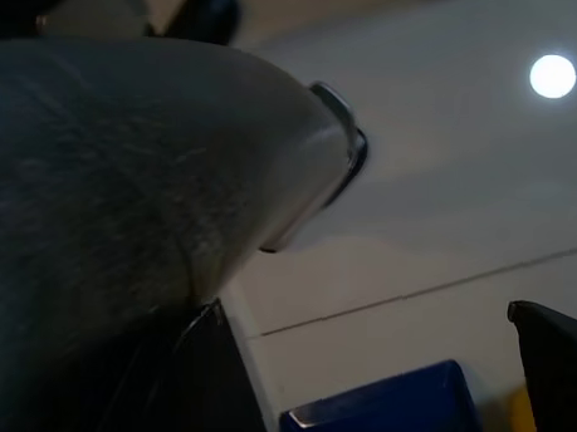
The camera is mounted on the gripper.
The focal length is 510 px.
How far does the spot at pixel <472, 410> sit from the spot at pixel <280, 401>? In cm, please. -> 26.5cm
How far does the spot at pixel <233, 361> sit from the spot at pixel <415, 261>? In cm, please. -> 29.6cm
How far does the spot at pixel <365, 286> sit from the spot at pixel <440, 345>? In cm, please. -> 13.1cm
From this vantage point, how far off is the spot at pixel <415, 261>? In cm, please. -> 66.7cm
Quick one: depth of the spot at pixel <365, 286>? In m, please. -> 0.683m
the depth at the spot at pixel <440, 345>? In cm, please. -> 67.2cm
